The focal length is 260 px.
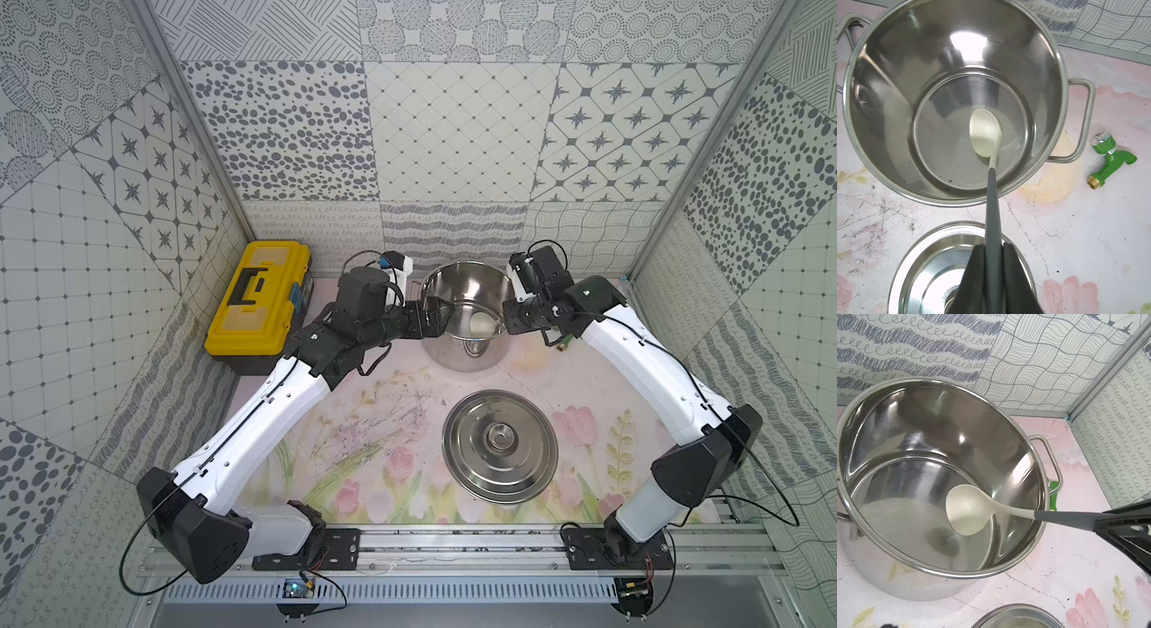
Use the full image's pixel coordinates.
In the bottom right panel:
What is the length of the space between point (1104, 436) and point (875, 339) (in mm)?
648

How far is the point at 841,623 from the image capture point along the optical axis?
1.087ft

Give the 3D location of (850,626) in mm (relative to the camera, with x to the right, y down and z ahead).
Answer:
(-179, 186, 333)

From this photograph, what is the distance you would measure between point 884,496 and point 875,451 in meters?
0.067

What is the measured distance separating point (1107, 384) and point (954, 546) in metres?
0.650

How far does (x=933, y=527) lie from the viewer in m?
0.444

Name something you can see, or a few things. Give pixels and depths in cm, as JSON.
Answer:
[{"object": "spoon", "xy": [968, 509], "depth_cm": 40.4}, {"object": "steel pot", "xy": [899, 429], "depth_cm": 42.1}]

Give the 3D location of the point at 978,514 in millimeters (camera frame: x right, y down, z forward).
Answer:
(-22, 65, 406)

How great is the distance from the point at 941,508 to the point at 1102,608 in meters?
0.390

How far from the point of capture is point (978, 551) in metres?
0.453

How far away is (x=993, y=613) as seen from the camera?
0.409m

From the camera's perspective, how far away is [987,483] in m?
0.513

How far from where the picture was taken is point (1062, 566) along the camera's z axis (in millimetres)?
518

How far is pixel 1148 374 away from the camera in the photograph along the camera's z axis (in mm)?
673

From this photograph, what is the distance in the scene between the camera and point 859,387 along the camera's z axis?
0.525 meters

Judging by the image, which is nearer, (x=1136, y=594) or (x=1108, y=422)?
(x=1136, y=594)

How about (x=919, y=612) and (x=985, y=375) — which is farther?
(x=985, y=375)

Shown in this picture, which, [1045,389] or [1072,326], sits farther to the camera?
[1045,389]
